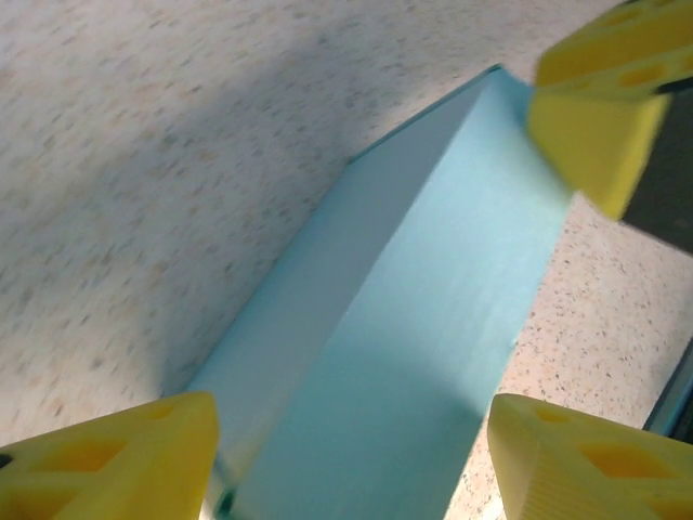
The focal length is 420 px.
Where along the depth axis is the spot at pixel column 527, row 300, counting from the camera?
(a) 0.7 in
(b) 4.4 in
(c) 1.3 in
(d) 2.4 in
(b)
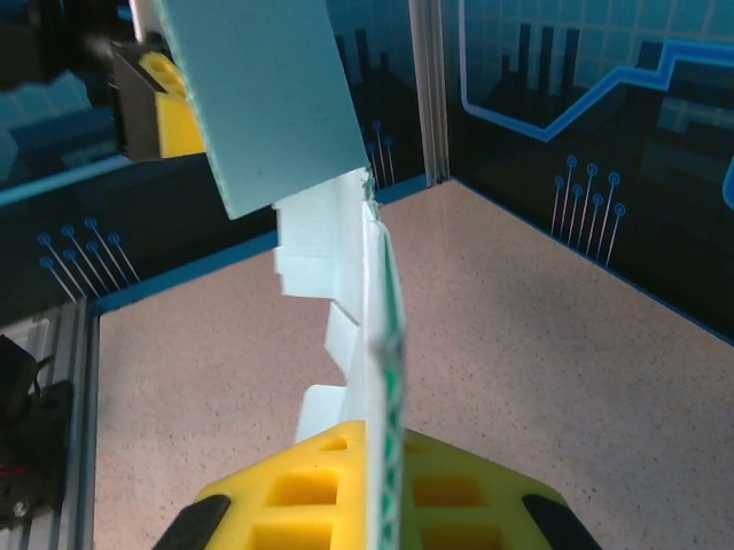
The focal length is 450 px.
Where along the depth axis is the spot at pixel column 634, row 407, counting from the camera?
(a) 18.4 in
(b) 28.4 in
(a)
